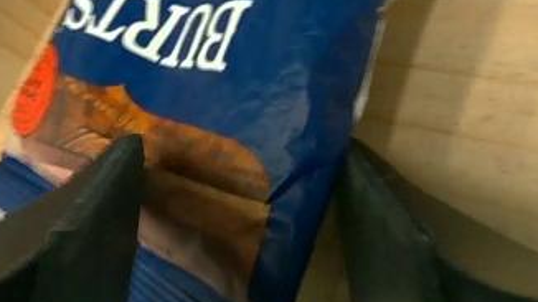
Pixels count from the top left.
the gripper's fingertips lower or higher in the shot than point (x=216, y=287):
higher
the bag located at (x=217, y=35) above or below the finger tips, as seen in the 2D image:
above
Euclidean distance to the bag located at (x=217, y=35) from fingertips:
1 in
